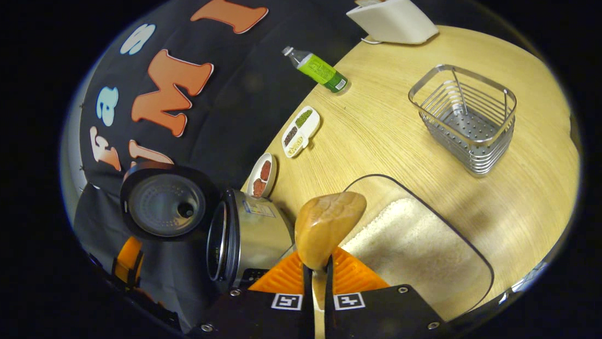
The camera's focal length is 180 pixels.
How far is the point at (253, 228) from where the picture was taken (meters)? 0.260
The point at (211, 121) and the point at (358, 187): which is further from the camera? point at (211, 121)
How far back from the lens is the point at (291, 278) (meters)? 0.086
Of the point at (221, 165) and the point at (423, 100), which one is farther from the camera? point at (221, 165)
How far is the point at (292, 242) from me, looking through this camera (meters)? 0.283
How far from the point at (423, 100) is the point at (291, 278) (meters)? 0.323
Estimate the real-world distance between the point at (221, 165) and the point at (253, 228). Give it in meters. 0.614
